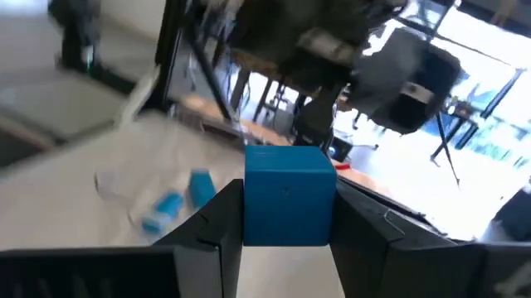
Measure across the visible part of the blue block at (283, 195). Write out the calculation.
True size ≈ 3.0 cm
Edges: (245, 195), (334, 195)
Size in the image = 334 - 245 = 89 px
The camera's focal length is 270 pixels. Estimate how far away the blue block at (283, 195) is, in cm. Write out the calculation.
Depth = focal length · true size / size in the image = 270 · 3.0 / 89 = 9.1 cm
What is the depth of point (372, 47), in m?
0.181
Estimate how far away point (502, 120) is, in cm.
385.7
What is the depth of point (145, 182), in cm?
43.4
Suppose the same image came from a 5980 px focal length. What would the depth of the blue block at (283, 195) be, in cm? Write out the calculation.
Depth = focal length · true size / size in the image = 5980 · 3.0 / 89 = 201.6 cm
